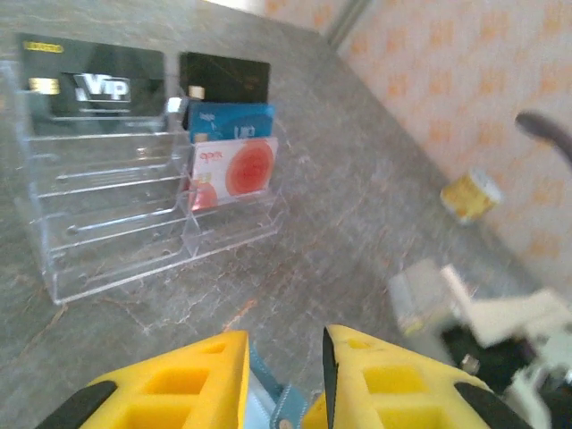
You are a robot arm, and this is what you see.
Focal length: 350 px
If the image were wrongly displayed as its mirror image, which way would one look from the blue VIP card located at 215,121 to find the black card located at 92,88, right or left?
right
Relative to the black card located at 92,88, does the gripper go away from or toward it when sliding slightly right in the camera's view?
away from
